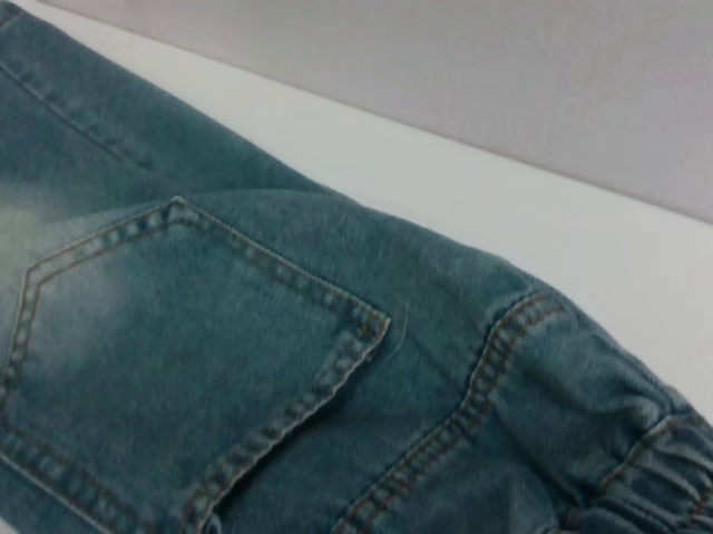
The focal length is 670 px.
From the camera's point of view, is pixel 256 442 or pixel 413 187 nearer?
pixel 256 442

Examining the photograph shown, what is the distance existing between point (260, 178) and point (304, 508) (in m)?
0.164

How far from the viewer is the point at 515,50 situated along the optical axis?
0.312 meters

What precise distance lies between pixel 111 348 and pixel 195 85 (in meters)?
0.190

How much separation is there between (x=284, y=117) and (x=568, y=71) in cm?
15.7

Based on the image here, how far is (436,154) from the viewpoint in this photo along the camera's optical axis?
1.190ft

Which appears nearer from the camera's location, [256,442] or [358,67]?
[256,442]

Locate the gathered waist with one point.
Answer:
[646,467]

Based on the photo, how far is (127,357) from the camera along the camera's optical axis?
10.80 inches

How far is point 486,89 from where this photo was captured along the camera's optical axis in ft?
1.102

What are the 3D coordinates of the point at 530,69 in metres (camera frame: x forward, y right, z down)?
(0.316, 0.078, -0.093)

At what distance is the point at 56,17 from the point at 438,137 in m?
0.276

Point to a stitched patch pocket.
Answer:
[191,368]

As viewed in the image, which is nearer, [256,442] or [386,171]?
[256,442]

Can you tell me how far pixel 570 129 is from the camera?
0.334 m

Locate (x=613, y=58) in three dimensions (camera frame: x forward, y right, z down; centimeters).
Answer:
(29.4, 10.8, -9.1)

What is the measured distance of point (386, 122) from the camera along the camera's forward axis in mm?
380

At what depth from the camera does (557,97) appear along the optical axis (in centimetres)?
32.3

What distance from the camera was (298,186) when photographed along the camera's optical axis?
33.4cm
